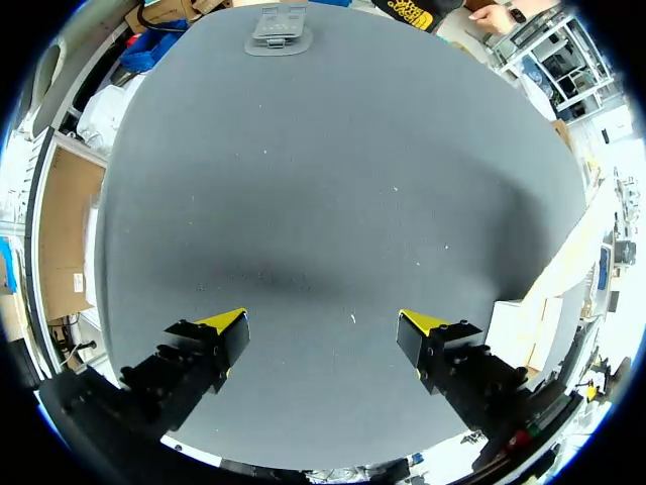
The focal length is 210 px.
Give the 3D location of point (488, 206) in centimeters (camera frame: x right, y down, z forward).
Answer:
(18.7, -3.5, 19.0)

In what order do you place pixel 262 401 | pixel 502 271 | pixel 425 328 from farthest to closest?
pixel 502 271 → pixel 262 401 → pixel 425 328

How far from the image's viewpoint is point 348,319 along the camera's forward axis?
16.6cm

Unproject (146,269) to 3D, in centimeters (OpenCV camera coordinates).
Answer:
(-16.5, 3.0, 14.5)

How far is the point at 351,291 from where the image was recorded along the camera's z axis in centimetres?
16.7

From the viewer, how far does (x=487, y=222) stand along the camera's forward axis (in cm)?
18.9

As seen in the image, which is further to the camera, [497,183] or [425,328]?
[497,183]

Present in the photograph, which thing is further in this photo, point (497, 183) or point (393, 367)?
point (497, 183)

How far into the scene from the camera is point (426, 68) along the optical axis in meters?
0.195

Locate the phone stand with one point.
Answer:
(279, 25)

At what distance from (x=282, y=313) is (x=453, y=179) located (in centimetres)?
20.8

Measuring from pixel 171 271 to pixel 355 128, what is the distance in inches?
8.23

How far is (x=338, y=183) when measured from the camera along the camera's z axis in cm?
17.1

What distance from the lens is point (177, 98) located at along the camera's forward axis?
0.155m

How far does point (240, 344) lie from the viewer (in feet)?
0.297

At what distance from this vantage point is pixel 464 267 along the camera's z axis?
0.182 metres

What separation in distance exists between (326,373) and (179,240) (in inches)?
6.79

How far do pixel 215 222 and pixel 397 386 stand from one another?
23.0 centimetres
